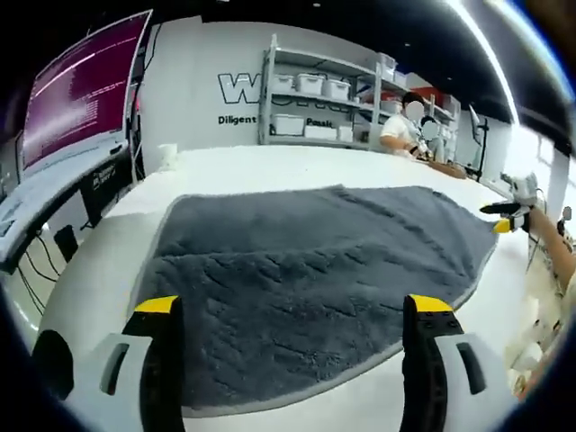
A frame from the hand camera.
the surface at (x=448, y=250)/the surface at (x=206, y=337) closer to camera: The surface at (x=206, y=337).
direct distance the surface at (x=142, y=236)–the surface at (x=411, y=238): 40.0 cm.
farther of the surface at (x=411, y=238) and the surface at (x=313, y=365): The surface at (x=411, y=238).
